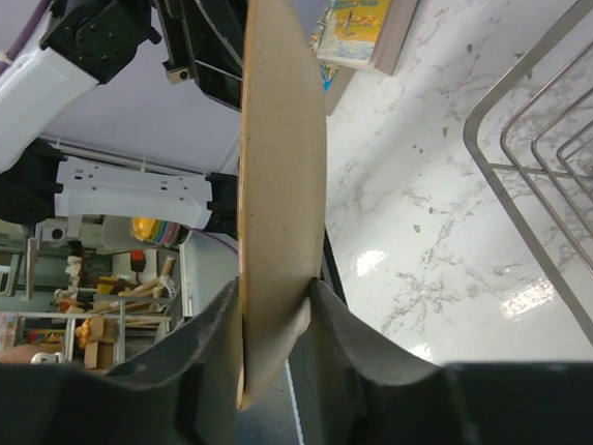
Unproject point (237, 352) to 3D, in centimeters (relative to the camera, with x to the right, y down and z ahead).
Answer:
(-1.7, 3.6, 11.2)

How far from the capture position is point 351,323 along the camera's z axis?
99mm

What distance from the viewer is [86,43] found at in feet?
1.05

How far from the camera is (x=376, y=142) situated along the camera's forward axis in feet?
1.71

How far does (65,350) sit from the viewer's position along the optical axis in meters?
3.30

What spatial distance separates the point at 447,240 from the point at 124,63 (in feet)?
1.12

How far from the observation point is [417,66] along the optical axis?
1.568 feet

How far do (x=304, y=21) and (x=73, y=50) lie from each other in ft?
1.61

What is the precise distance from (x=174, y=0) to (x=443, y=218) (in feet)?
1.01

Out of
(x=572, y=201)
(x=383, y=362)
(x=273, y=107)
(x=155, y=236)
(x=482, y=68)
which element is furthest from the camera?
(x=155, y=236)

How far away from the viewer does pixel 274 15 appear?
129 millimetres

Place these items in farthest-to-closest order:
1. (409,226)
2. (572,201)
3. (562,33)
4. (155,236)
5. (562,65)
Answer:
1. (155,236)
2. (409,226)
3. (562,65)
4. (572,201)
5. (562,33)

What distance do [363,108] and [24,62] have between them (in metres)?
0.39

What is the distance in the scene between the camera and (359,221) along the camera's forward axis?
52.6 cm

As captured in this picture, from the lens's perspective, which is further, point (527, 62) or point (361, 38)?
point (361, 38)

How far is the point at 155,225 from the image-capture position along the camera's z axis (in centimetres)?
102.1

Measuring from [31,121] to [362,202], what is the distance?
0.38 meters

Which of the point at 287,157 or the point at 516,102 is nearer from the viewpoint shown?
the point at 287,157

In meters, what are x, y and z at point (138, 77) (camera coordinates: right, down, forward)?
(-0.294, -0.270, 0.744)

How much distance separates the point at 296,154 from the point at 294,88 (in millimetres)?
22

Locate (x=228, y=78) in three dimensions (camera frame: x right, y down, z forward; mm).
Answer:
(-46, -97, 273)

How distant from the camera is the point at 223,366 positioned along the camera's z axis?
87 millimetres

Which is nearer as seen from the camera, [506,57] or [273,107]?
[273,107]
